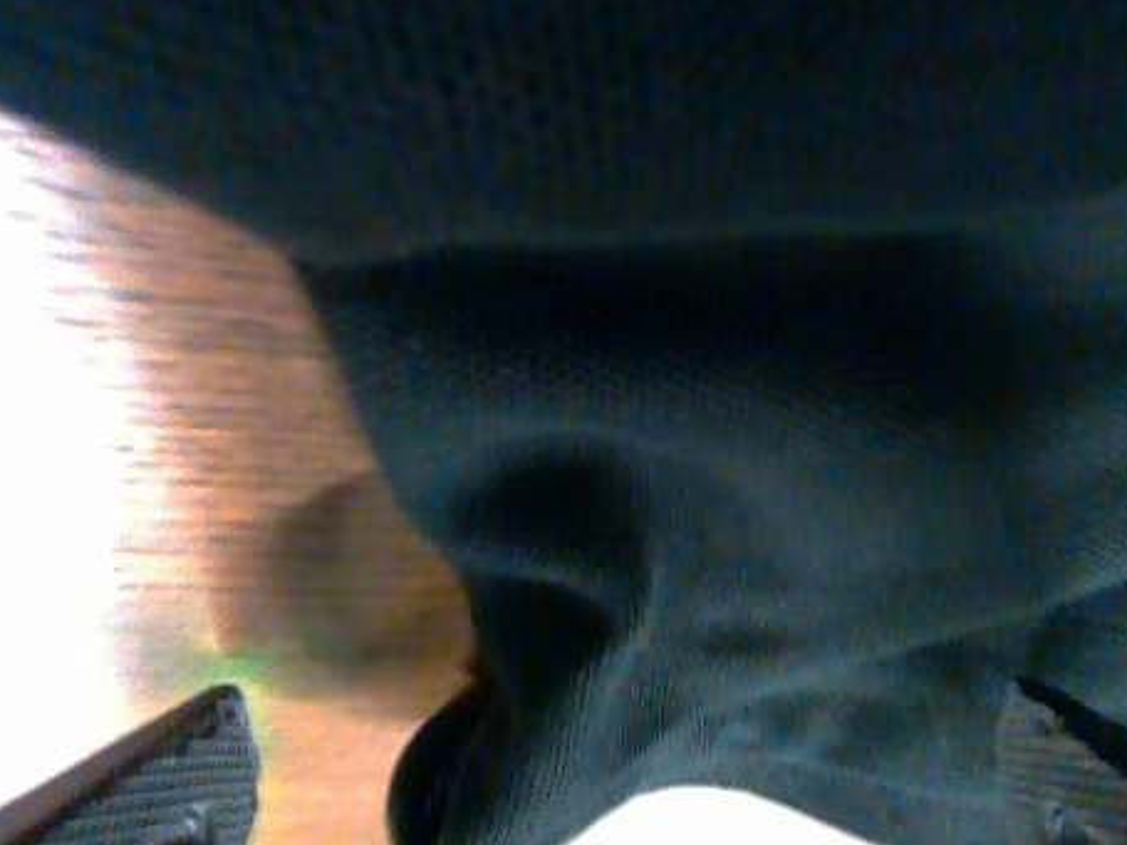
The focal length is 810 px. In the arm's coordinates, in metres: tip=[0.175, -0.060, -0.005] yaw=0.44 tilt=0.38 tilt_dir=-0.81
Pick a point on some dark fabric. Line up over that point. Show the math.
Dark fabric: at (868, 306)
Going straight down, the gripper lands at: (624, 724)
Error right in the picture ≈ 0.021 m
Error up in the picture ≈ 0.053 m
Picture right, in the arm's axes = (cos(yaw), sin(yaw)) = (cos(0.44), sin(0.44)) = (0.905, 0.426)
Picture up, in the arm's axes = (-sin(yaw), cos(yaw)) = (-0.426, 0.905)
Move = error right · picture right + error up · picture up = 0.021 · (0.905, 0.426) + 0.053 · (-0.426, 0.905) = (-0.004, 0.057) m
New position = tip + move = (0.175, -0.060) + (-0.004, 0.057) = (0.171, -0.003) m
Distance to move = √((-0.004)² + 0.057²) = 0.057 m
Lined up before moving (within 0.02 m)? 0.057 ≥ 0.02, so no
